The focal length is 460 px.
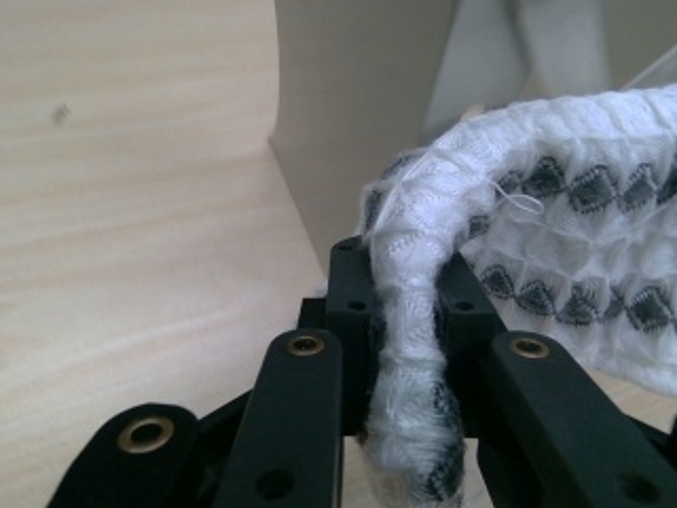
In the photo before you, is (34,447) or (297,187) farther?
(297,187)

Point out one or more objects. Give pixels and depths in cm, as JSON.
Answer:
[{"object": "white cloth", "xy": [582, 223], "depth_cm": 9.9}]

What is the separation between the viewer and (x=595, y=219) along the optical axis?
98mm

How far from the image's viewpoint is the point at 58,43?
0.305m

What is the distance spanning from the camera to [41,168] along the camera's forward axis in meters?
0.239

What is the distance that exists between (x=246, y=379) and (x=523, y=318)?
4.27 inches

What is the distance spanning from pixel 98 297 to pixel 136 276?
0.68 inches

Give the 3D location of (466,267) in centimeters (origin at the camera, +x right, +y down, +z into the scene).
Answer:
(2.5, 0.3, 8.8)

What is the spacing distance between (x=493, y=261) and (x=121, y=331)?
0.492 ft

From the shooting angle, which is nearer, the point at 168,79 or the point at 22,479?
the point at 22,479

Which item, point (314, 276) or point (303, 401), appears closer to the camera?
point (303, 401)

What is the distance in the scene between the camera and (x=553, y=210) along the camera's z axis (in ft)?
0.325

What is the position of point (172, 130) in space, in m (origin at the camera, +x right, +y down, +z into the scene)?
(-0.095, -0.071, 0.265)

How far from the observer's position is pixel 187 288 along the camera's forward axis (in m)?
0.204

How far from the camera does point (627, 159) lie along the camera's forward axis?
0.091m

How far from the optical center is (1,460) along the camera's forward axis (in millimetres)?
158

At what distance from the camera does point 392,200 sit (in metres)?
0.088

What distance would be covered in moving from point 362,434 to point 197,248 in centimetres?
16.1
